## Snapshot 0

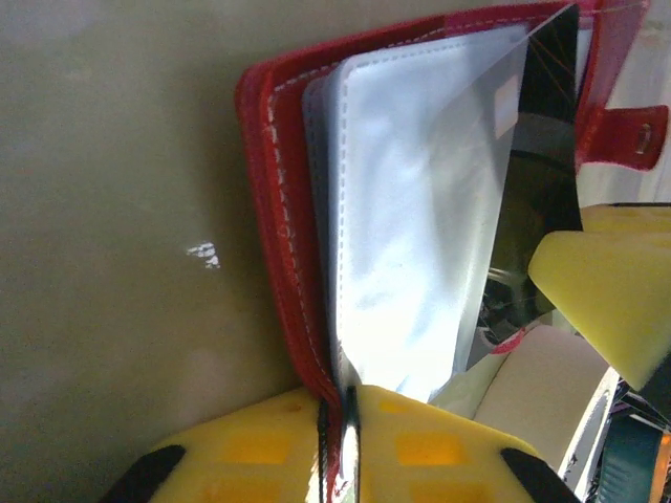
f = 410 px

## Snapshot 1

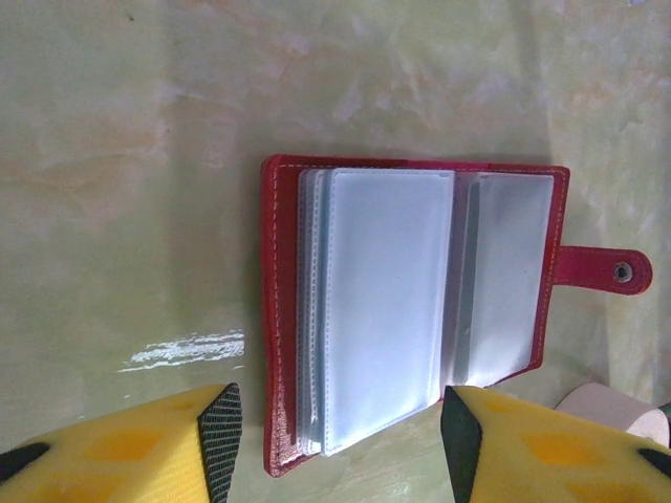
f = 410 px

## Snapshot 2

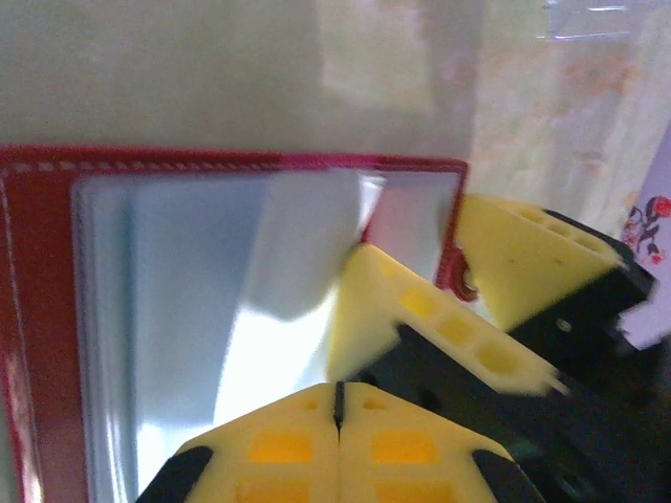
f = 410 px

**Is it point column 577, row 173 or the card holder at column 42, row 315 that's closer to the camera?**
I'd say the card holder at column 42, row 315.

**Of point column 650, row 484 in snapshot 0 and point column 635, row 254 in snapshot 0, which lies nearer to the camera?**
Pretty sure it's point column 635, row 254 in snapshot 0.

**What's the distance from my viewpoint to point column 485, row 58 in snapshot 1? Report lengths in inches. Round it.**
I'd estimate 7 in.

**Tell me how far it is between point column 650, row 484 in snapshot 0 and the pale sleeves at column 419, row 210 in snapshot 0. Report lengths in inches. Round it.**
My estimate is 32 in.

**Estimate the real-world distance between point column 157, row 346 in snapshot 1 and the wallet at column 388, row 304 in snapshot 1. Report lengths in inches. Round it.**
approx 3 in

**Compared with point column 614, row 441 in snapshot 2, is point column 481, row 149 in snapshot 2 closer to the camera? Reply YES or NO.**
NO

